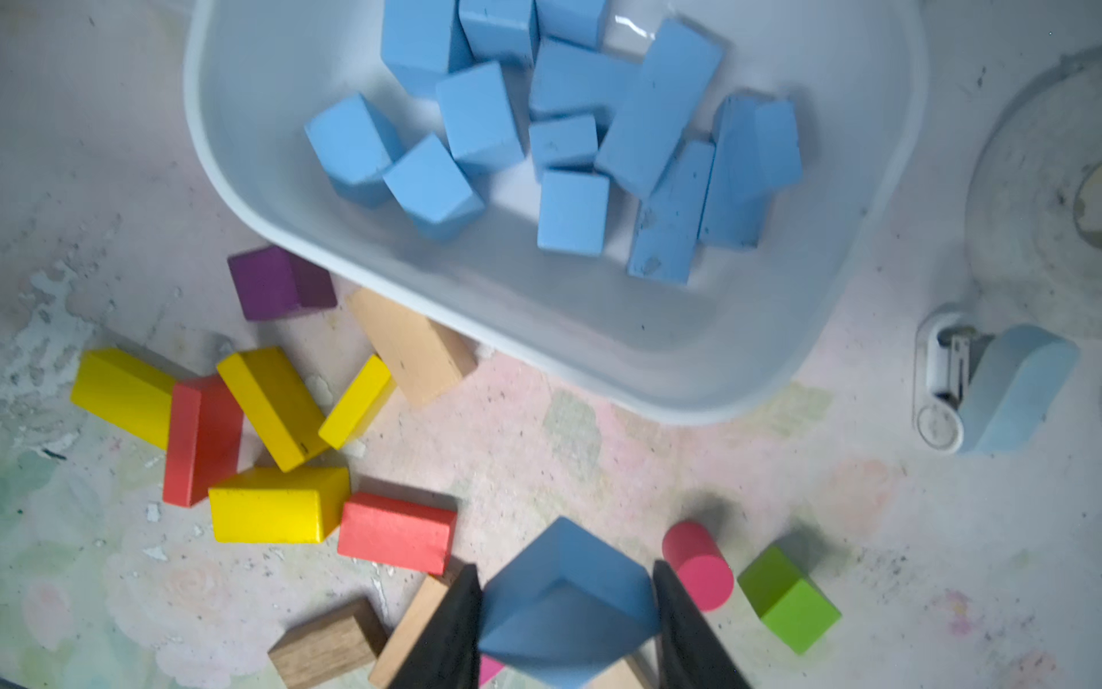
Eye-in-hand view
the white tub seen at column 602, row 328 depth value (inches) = 8
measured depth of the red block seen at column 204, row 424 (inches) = 8
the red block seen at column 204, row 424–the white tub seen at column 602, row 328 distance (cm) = 21
